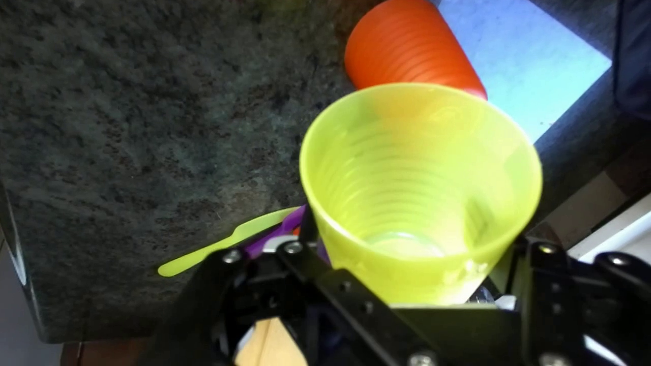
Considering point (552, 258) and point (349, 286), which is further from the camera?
point (552, 258)

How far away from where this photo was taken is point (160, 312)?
1.620ft

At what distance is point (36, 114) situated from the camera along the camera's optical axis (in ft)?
0.81

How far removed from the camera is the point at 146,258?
395 mm

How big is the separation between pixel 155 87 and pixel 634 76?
1.368 feet

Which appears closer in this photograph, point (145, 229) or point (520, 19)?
point (520, 19)

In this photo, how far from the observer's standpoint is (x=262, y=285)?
0.11 m

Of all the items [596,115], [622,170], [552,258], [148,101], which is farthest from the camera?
[622,170]

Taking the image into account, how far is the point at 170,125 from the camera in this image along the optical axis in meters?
0.28

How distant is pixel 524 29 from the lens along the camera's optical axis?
0.954ft

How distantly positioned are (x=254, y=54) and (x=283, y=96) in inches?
1.61

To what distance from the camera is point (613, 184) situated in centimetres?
47.1

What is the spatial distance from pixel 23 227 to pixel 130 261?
10.1 centimetres

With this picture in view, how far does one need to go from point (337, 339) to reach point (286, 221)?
1.021 feet

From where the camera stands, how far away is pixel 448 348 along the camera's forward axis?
0.08 meters

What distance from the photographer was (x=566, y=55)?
32.2cm

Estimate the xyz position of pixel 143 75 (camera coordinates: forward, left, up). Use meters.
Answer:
(0.244, 0.120, 0.071)

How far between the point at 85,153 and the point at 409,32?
9.68 inches

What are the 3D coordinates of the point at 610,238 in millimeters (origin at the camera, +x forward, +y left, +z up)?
(455, -345, -66)

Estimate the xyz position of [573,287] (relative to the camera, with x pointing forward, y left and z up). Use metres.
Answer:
(0.096, -0.063, -0.027)

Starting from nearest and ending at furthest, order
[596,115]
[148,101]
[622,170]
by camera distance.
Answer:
[148,101]
[596,115]
[622,170]

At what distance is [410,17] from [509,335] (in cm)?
20.5

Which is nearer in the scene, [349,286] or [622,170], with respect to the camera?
[349,286]
